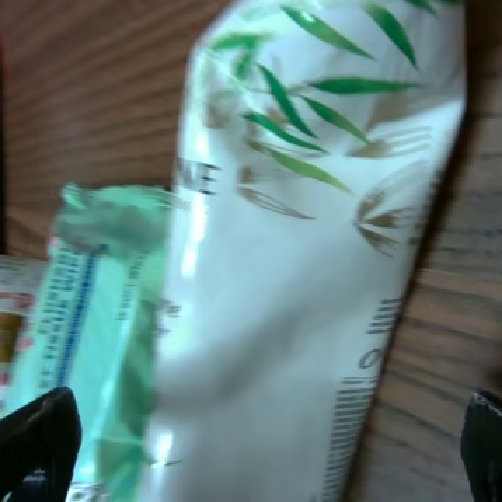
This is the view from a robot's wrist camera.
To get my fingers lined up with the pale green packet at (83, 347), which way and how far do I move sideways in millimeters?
Left 54 mm

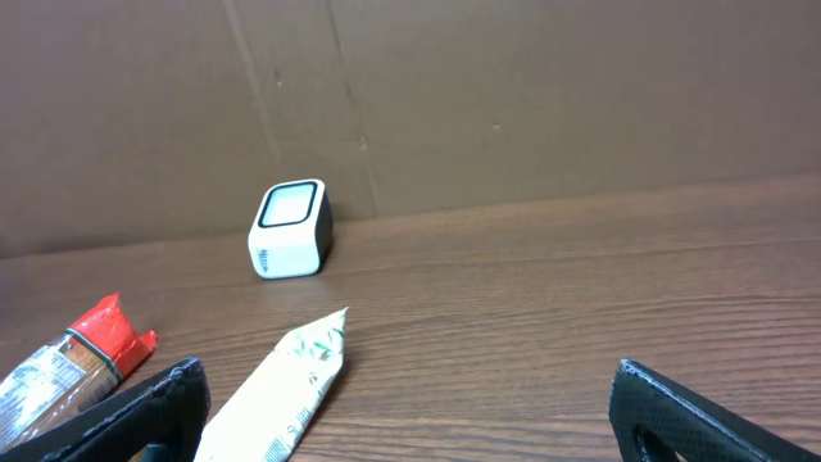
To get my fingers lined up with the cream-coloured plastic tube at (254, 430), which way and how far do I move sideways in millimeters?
Left 104 mm

